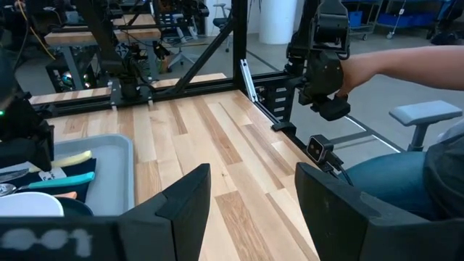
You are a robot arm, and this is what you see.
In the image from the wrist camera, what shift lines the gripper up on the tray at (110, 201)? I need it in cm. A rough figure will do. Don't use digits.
left twenty-three centimetres; down twenty centimetres
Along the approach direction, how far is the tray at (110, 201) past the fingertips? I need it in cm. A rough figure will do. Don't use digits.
twenty-five centimetres
